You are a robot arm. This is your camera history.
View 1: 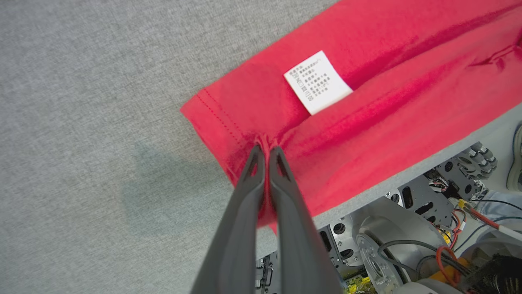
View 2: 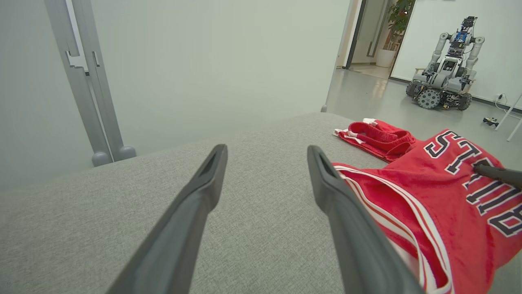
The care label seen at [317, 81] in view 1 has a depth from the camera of 12.9 cm.
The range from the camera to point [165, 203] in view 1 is 13.9 cm.
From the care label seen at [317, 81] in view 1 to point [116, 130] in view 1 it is 13.0 cm.
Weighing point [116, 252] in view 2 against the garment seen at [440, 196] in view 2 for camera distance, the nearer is point [116, 252] in view 2.
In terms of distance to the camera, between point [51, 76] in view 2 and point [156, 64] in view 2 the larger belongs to point [156, 64] in view 2.
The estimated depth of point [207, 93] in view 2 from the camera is 67.8 cm.
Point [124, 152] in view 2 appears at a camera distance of 59.4 cm.
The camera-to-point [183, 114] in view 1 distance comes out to 12.2 cm.
